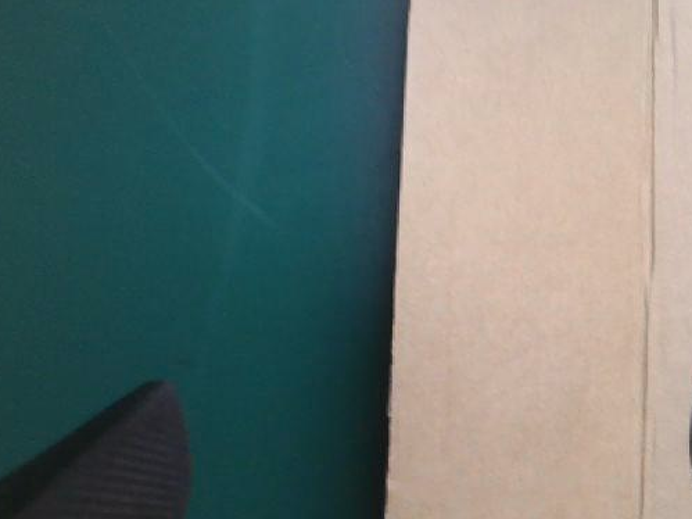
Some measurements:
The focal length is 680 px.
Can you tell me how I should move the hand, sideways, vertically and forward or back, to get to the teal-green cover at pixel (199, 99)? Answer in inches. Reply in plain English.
Move the gripper 3.7 in left, 1.1 in up and 7.2 in forward.

